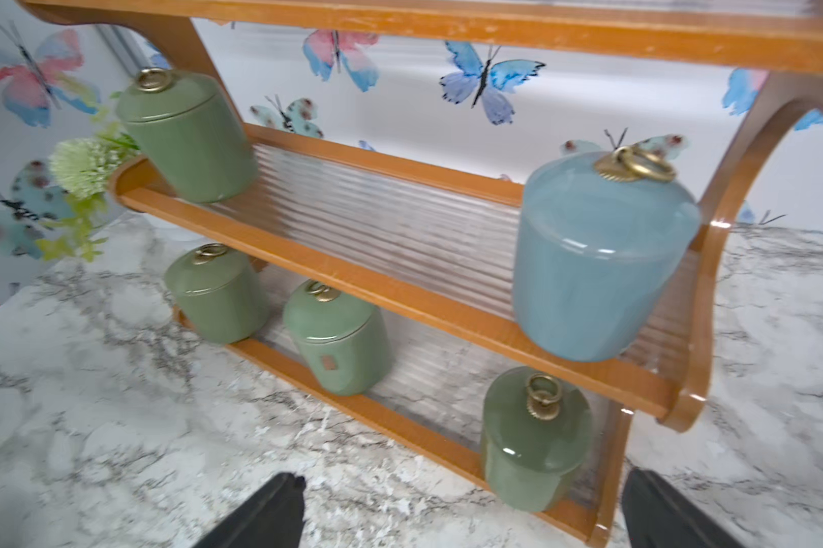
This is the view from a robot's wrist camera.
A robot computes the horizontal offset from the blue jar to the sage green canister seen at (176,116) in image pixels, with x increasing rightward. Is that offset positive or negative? negative
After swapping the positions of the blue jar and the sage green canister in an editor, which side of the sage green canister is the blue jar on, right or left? left
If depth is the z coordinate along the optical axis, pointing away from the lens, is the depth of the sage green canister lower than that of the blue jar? no
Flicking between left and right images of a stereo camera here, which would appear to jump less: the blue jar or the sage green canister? the sage green canister
